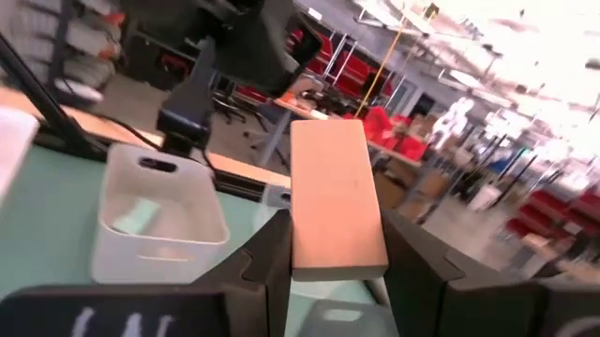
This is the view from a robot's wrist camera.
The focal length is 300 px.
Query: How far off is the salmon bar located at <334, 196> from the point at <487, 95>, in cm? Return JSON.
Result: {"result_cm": 537.6}
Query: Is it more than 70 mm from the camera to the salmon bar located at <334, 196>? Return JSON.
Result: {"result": true}
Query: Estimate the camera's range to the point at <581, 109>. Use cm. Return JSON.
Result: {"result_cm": 378.0}
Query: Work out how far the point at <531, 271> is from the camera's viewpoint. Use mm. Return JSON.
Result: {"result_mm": 2376}
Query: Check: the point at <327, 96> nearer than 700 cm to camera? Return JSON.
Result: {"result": true}
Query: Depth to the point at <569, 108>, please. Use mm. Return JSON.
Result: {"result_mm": 3879}
